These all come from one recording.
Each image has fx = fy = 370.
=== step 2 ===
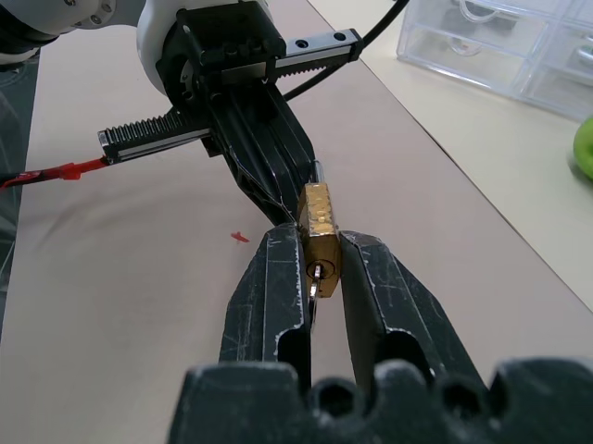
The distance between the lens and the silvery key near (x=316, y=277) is 10 cm.
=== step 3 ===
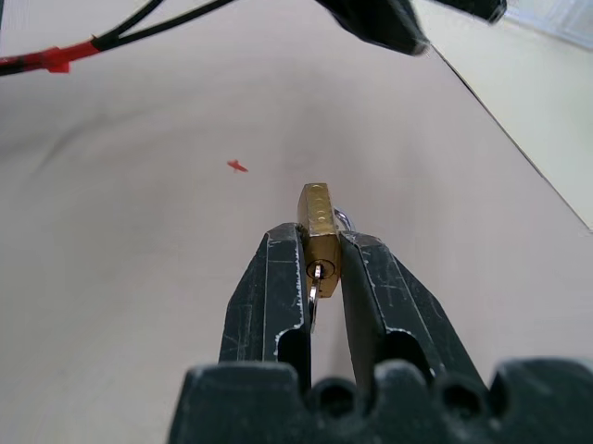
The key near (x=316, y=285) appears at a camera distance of 10 cm.
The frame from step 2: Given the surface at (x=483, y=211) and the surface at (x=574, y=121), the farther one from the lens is the surface at (x=574, y=121).
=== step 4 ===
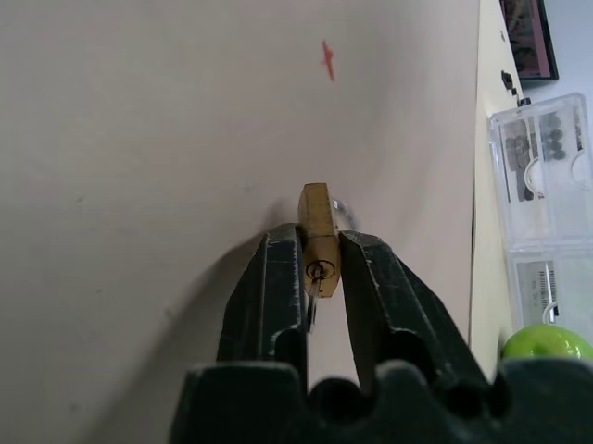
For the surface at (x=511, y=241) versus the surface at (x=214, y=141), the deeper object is the surface at (x=511, y=241).
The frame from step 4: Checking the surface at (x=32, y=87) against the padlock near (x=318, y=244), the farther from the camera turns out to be the padlock near (x=318, y=244).
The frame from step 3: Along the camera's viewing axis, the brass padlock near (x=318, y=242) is 9 cm out.
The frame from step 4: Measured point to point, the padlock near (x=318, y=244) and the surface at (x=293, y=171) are 4 cm apart.
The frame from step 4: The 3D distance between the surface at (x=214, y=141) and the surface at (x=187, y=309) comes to 5 cm.
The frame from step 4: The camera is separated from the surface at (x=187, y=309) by 9 cm.
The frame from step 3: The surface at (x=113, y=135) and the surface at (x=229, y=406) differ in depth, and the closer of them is the surface at (x=229, y=406).
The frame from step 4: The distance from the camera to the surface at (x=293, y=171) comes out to 13 cm.
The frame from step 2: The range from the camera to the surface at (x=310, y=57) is 16 cm.
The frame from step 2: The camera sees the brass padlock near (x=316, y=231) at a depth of 10 cm.
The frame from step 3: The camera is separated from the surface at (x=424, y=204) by 23 cm.
